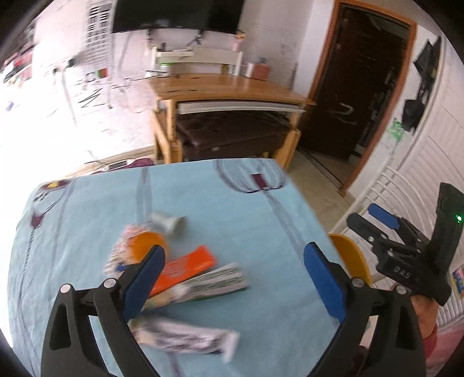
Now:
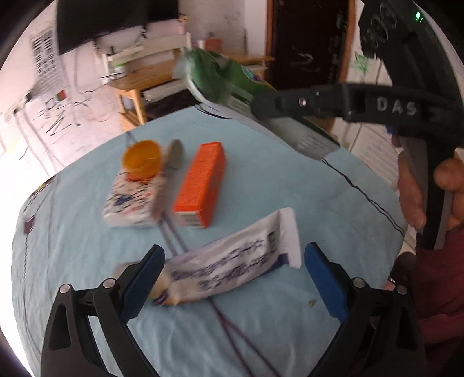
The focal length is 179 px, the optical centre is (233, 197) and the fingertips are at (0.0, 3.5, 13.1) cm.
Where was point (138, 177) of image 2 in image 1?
[138, 248]
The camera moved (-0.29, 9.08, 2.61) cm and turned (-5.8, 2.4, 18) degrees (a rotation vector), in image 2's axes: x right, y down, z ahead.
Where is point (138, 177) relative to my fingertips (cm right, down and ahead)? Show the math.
In image 1: (138, 248)
Lens distortion: too large to triangulate
Depth ~ 16.1 cm
Right of the camera ~ -9.6 cm
Down from the camera ~ -2.1 cm
From the fingertips = (right, down, depth) - fingertips = (-9.6, -2.1, 16.1) - (0.0, 3.5, 13.1) = (-9.6, -5.6, 3.0) cm
Between the fingers? no
